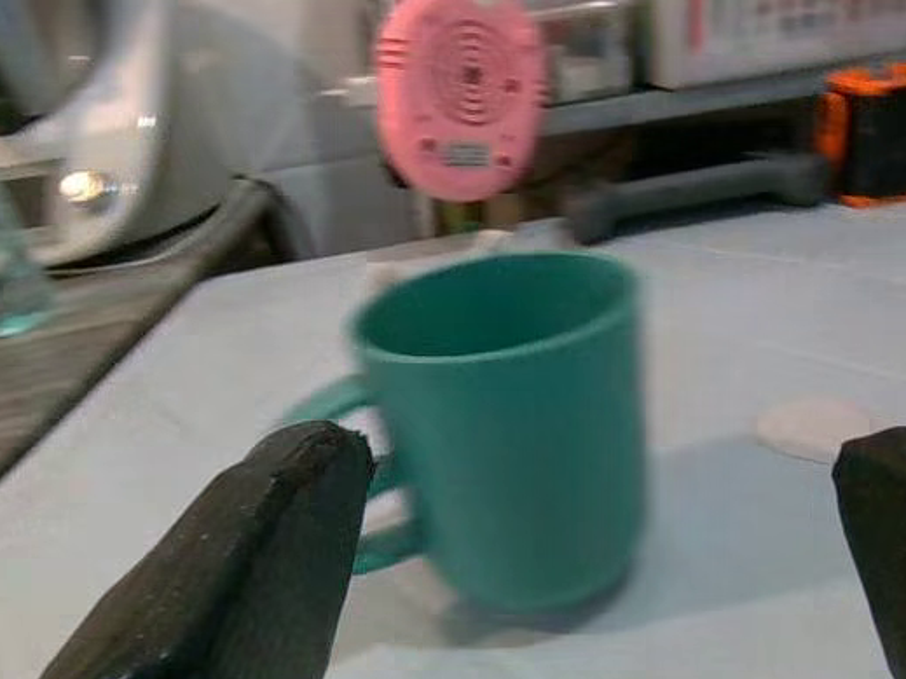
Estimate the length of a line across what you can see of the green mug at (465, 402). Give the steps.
Physical span ≈ 10.4 cm
Edges: (458, 263), (475, 600)
Span in the image = √((475 - 458)² + (600 - 263)²) = 337 px
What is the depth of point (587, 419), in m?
0.174
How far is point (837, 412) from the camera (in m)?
0.292
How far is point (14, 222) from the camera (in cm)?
53.2
